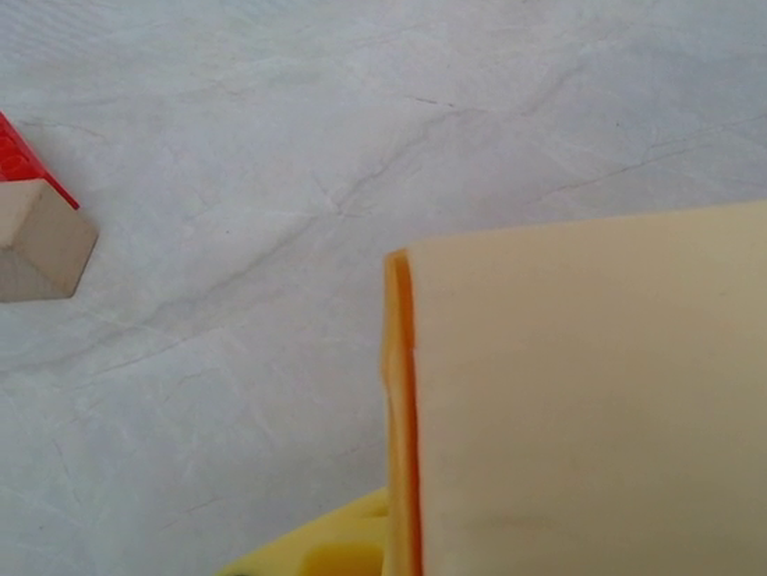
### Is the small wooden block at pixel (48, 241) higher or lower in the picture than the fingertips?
higher

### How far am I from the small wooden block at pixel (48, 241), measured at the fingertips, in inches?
6.8 in

